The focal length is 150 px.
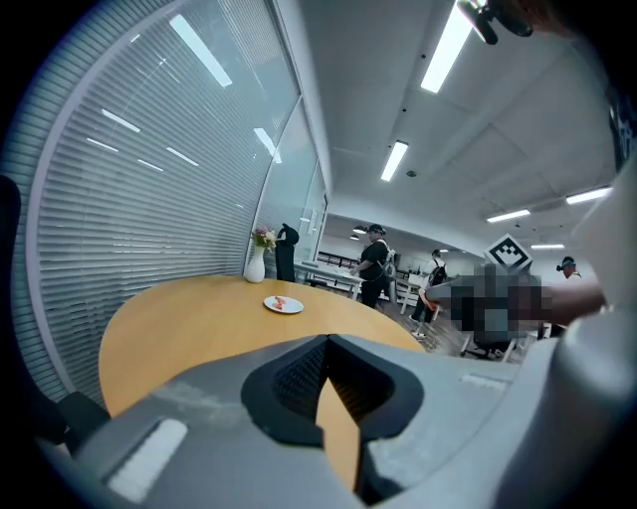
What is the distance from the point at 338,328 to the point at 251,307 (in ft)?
1.02

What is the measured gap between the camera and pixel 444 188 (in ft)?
11.14

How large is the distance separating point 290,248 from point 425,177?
4.16 meters

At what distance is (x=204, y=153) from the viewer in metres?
0.52

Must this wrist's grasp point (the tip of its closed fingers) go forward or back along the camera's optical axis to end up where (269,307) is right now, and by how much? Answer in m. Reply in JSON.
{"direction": "forward", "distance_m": 0.392}

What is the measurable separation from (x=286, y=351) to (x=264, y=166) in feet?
4.06

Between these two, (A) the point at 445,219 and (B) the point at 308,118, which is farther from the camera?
(A) the point at 445,219

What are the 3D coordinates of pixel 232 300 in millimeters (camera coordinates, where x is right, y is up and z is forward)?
(-321, -163, 490)

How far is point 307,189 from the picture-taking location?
204.6cm

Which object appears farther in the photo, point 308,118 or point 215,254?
point 308,118

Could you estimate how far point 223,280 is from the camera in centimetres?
67.4

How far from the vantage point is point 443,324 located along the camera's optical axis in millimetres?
2694

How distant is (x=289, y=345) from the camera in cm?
8.6

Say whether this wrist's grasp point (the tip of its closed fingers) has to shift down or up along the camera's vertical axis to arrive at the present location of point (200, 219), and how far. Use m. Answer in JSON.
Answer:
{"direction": "up", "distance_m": 0.236}

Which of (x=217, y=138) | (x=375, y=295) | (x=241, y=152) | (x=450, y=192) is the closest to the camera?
(x=217, y=138)

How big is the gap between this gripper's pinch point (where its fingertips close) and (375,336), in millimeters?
457

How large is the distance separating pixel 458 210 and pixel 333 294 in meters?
5.14

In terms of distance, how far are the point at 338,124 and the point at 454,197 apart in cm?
396.8

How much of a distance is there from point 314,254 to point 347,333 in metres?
3.30

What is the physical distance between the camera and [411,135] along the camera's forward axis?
2224 millimetres

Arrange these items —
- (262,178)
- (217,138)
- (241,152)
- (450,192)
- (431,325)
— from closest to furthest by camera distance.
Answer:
(217,138)
(241,152)
(262,178)
(431,325)
(450,192)

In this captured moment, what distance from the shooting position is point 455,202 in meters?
3.53

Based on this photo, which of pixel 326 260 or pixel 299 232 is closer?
pixel 299 232

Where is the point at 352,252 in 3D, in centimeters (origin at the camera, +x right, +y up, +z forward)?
(99.2, 12.2, 454.0)

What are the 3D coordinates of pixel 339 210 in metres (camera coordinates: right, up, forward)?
(0.539, 1.277, 4.058)

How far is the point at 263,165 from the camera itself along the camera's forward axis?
97.2 centimetres

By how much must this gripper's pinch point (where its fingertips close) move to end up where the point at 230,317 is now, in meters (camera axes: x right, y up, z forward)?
(-0.270, -0.126, 0.271)
